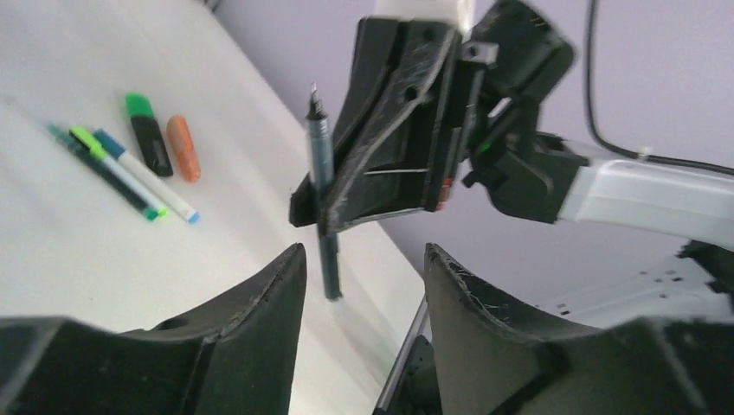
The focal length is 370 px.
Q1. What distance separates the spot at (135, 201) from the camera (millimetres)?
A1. 338 mm

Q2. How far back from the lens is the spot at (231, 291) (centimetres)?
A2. 9.8 cm

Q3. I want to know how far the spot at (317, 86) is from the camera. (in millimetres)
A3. 735 mm

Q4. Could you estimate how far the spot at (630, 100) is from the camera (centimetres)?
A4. 58.5 cm

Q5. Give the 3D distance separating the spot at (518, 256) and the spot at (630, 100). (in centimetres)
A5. 31.5 cm

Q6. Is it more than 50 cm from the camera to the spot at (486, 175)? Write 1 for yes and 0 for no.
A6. 0

